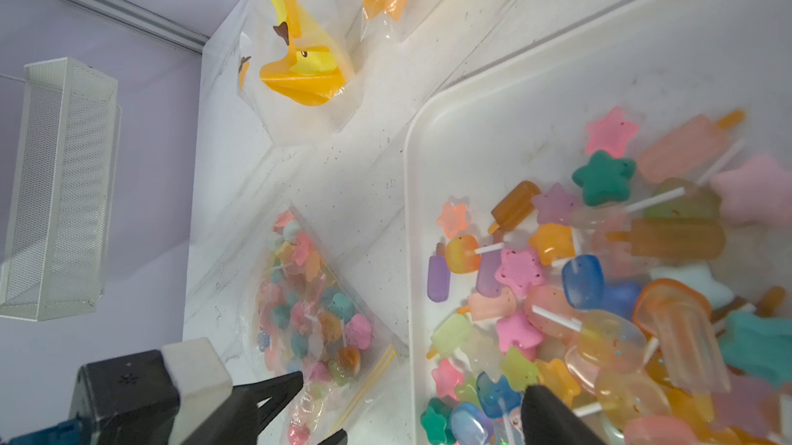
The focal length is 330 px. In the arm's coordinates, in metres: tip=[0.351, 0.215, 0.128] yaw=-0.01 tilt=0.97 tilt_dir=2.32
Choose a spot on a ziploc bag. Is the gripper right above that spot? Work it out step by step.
Ziploc bag: pixel (298, 84)
Where the gripper would land: (523, 356)
Gap right in the picture ≈ -0.172 m
Gap up in the picture ≈ 0.191 m
Picture right, in the arm's axes = (cos(yaw), sin(yaw)) = (cos(-0.01), sin(-0.01)) = (1.000, -0.010)
Picture up, in the arm's axes = (-sin(yaw), cos(yaw)) = (0.010, 1.000)
Move = gap right * picture right + gap up * picture up = -0.172 * (1.000, -0.010) + 0.191 * (0.010, 1.000) = (-0.170, 0.193) m
Target = tip + move = (0.351, 0.215) + (-0.170, 0.193) = (0.181, 0.408) m
Length of the move = sqrt((-0.170)^2 + 0.193^2) = 0.257 m
Lined up (within 0.02 m)? 0.257 >= 0.02, so no
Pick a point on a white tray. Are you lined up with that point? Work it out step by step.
White tray: pixel (746, 37)
Where the gripper would land: (523, 356)
Gap right in the picture ≈ 0.089 m
Gap up in the picture ≈ 0.119 m
Picture right, in the arm's axes = (cos(yaw), sin(yaw)) = (cos(-0.01), sin(-0.01)) = (1.000, -0.010)
Picture up, in the arm's axes = (-sin(yaw), cos(yaw)) = (0.010, 1.000)
Move = gap right * picture right + gap up * picture up = 0.089 * (1.000, -0.010) + 0.119 * (0.010, 1.000) = (0.090, 0.118) m
Target = tip + move = (0.351, 0.215) + (0.090, 0.118) = (0.441, 0.333) m
Length of the move = sqrt(0.090^2 + 0.118^2) = 0.148 m
Lined up (within 0.02 m)? 0.148 >= 0.02, so no
